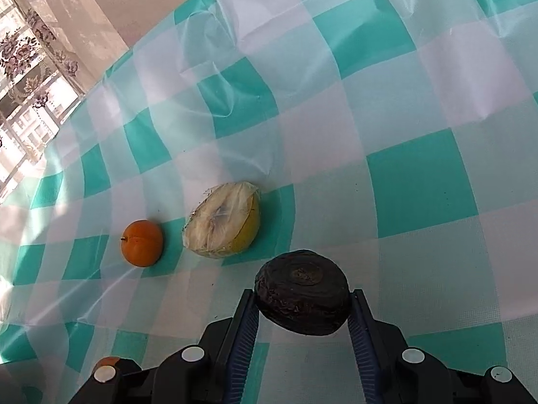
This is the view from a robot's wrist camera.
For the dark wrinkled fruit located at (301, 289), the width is 39 millimetres.
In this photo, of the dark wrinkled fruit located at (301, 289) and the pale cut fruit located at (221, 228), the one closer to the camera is the dark wrinkled fruit.
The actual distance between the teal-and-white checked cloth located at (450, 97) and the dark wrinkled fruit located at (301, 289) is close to 140 millimetres.
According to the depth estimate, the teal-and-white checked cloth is 152 millimetres from the camera.
